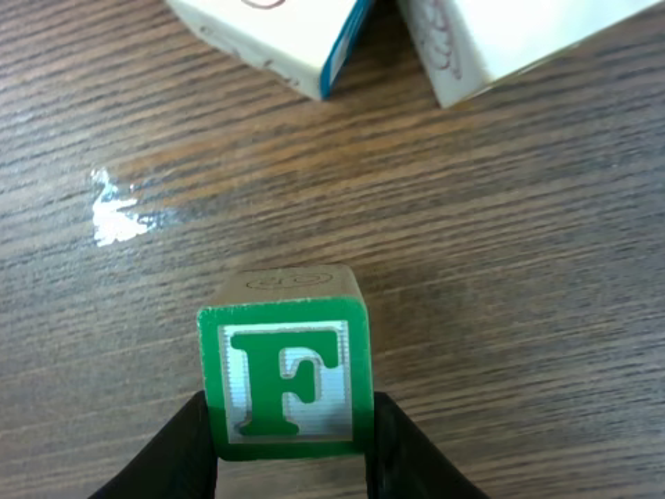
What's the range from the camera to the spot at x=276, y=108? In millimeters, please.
100 mm
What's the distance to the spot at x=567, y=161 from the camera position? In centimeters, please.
10 cm
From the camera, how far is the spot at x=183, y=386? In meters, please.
0.11 m
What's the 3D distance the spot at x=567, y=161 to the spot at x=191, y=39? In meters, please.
0.09 m
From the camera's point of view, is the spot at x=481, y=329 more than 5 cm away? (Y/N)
Y
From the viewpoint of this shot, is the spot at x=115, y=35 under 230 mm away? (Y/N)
Y
